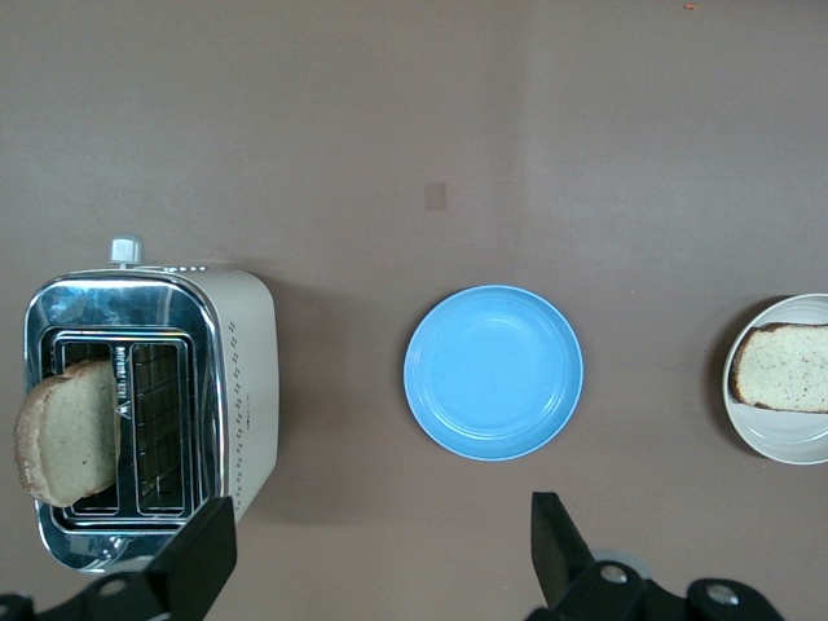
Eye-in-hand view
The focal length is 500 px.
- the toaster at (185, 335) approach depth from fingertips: 22.3 cm
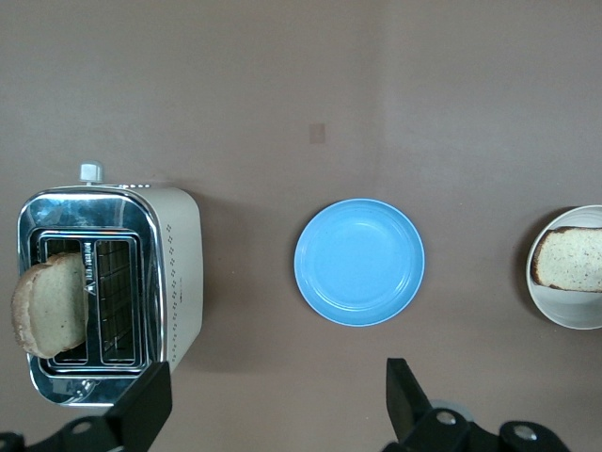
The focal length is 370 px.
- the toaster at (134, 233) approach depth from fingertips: 22.2 cm
